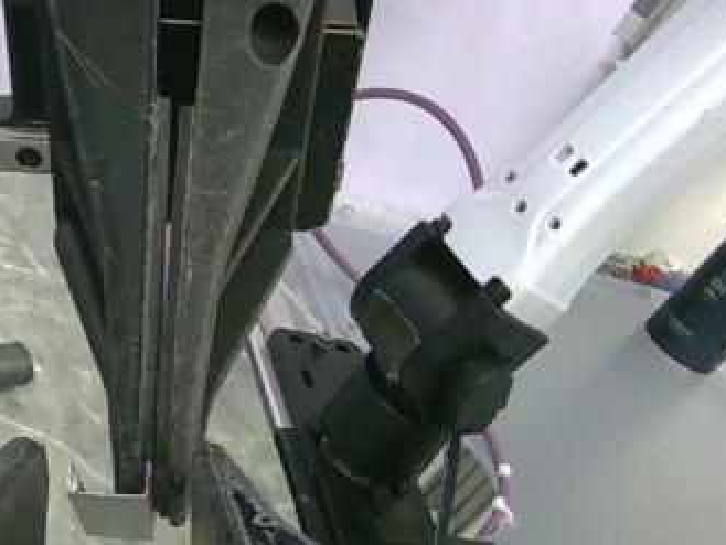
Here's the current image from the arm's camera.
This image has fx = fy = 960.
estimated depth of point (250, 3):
15.2 cm
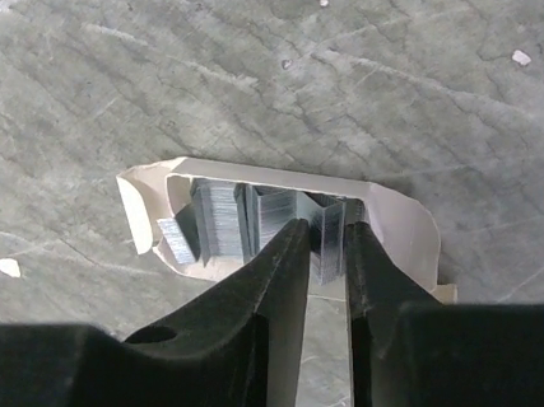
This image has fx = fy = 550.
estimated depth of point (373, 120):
14.0 cm
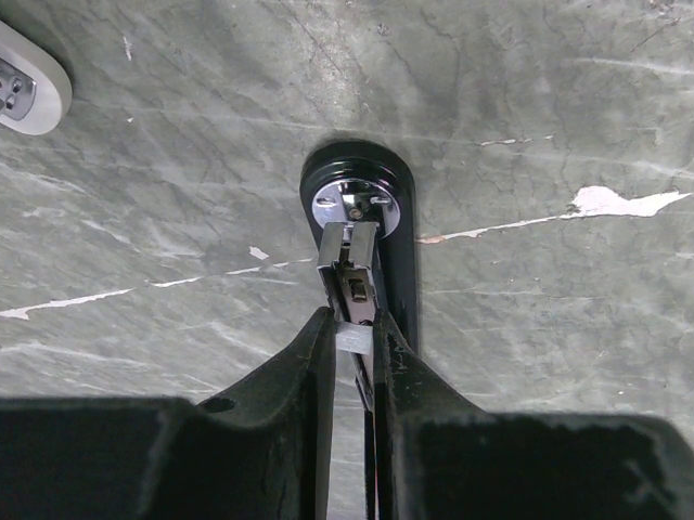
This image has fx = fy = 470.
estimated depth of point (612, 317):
19.5 cm
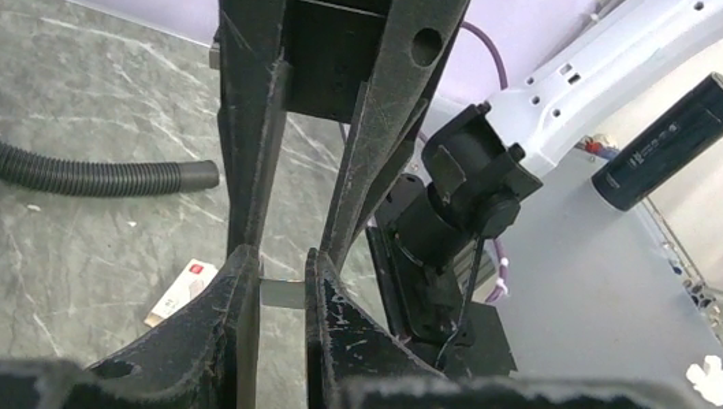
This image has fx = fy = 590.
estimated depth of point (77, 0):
55.4 cm
